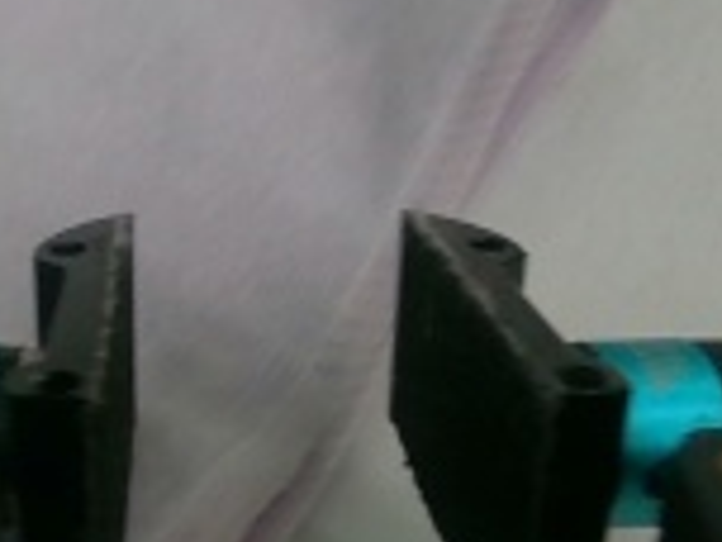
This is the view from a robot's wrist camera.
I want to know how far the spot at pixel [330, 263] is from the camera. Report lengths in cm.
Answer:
~11.3 centimeters
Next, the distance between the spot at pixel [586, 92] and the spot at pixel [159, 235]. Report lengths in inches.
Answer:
~2.8 inches
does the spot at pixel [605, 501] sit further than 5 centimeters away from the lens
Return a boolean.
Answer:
true
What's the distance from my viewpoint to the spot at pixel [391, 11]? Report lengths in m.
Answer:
~0.132 meters
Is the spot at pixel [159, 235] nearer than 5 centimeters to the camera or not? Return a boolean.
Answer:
false
